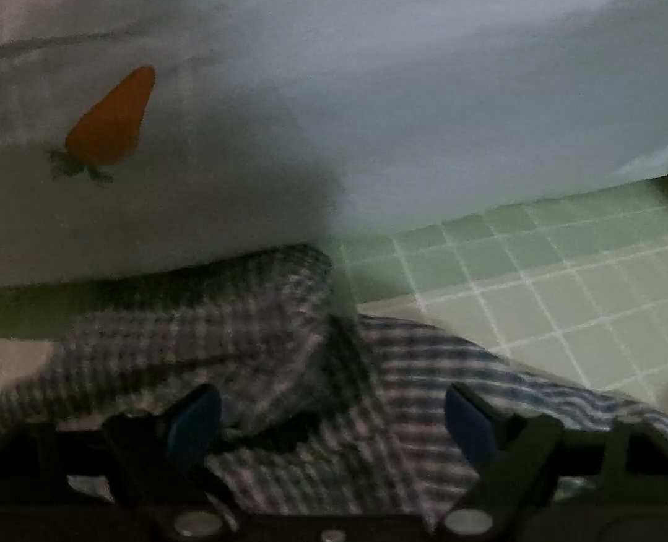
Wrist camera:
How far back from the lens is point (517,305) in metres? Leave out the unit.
0.277
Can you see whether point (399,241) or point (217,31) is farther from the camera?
point (399,241)
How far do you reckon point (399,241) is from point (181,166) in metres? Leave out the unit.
0.167
